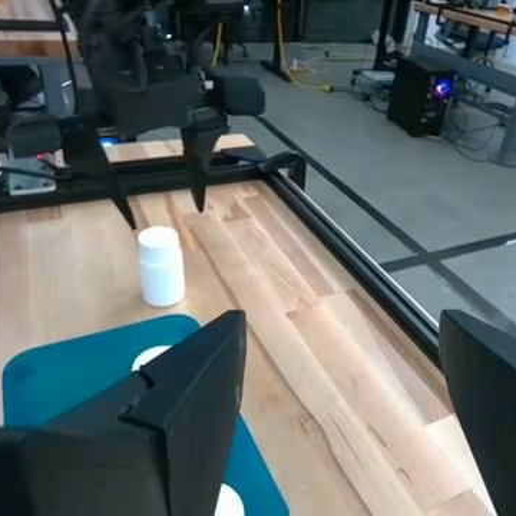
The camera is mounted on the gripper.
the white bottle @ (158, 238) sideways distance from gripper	15.0cm to the left.
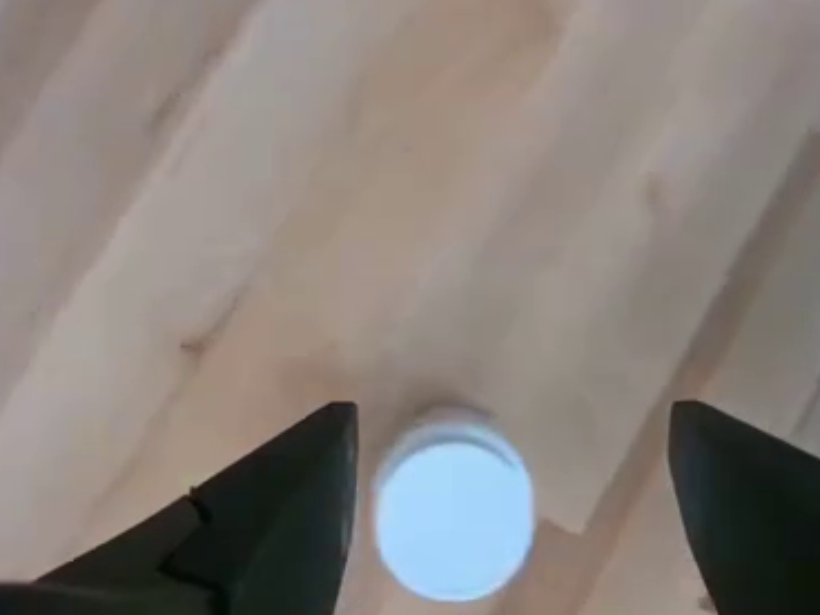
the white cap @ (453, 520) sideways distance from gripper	1.2cm to the left.
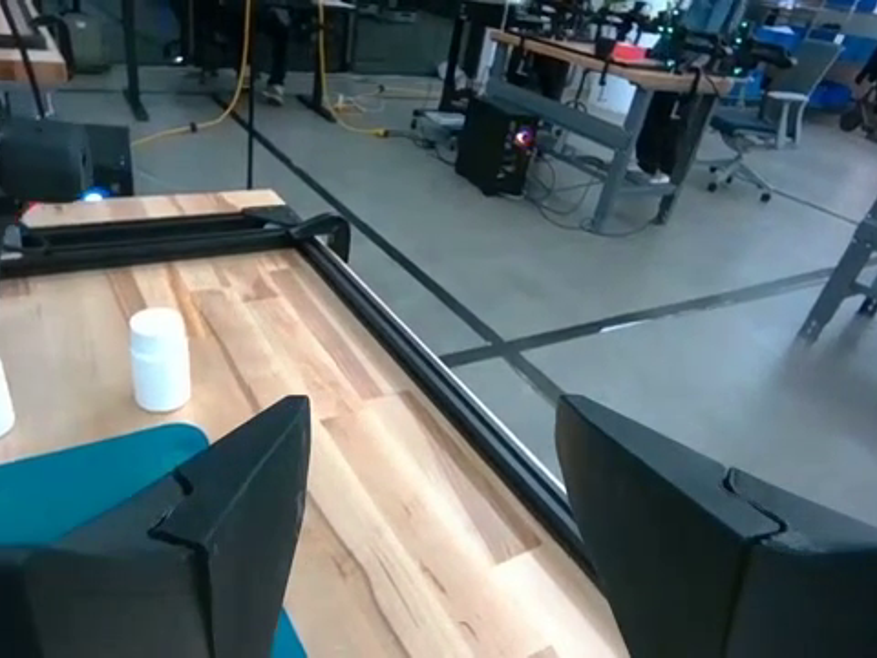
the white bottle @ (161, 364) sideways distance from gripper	17.4cm to the left.
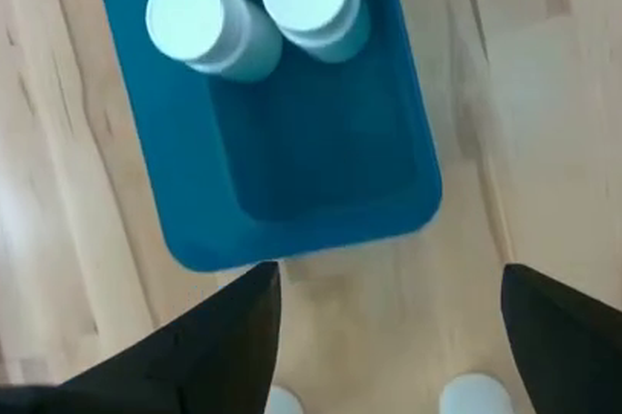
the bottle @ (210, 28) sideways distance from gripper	6.7cm to the left.
